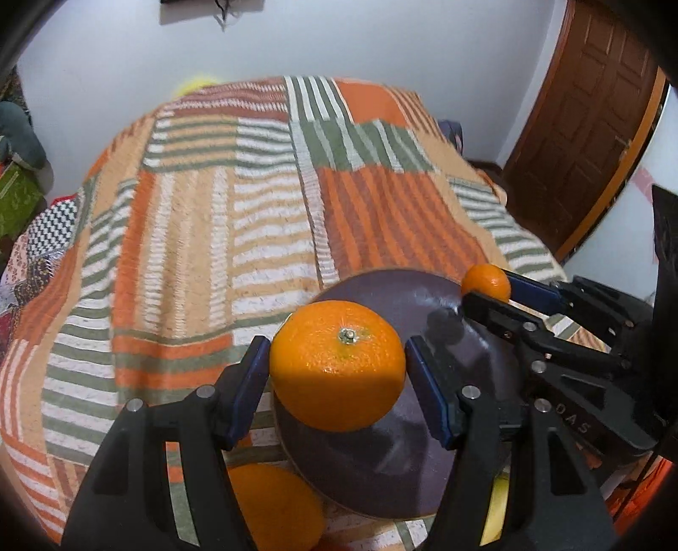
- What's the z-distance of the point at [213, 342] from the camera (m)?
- approximately 0.175 m
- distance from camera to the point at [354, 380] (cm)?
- approximately 9.1 cm
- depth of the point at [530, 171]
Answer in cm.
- approximately 147.9 cm
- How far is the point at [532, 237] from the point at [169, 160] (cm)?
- approximately 51.3 cm
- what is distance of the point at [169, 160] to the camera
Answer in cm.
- approximately 24.0 cm
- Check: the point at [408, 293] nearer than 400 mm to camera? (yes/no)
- yes
